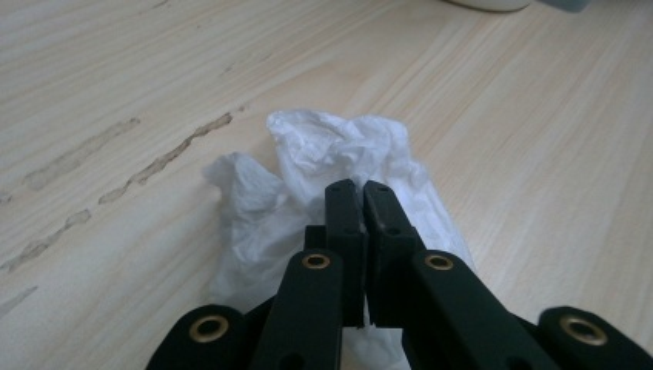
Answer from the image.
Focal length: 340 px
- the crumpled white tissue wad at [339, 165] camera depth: 0.12m
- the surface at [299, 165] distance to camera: 0.12m
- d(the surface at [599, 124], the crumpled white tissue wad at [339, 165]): 0.16m
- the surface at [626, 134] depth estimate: 0.18m
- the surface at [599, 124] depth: 0.18m
